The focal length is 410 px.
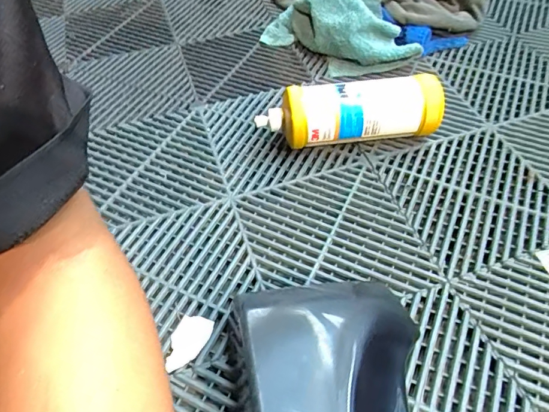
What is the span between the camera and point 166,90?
68.8 cm

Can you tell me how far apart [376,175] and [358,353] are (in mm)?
270

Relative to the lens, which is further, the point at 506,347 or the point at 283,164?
the point at 283,164

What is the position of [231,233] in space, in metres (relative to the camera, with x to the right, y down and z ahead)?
(-0.054, 0.034, 0.509)

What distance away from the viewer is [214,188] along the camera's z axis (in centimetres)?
54.8

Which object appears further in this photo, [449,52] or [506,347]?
[449,52]

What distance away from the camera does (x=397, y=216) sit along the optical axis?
51.4 centimetres

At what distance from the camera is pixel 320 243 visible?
494mm

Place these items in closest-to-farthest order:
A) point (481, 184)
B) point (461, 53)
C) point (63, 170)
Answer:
1. point (63, 170)
2. point (481, 184)
3. point (461, 53)

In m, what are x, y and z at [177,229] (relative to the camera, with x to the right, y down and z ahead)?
(-0.120, 0.029, 0.512)

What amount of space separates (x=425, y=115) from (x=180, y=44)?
0.48m

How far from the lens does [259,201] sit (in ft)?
1.75

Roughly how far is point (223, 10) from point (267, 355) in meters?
0.76

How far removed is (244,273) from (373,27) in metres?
0.46

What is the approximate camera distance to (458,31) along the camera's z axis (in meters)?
0.74

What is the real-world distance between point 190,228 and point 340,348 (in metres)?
0.25

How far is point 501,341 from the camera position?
0.42 metres

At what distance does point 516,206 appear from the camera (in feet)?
1.71

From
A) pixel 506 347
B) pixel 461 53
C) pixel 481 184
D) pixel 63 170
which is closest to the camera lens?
pixel 63 170

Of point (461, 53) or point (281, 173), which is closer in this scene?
point (281, 173)

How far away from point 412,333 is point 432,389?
5.7cm

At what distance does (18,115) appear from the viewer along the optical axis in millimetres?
158

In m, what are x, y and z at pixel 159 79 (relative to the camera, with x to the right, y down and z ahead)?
(-0.199, -0.218, 0.713)
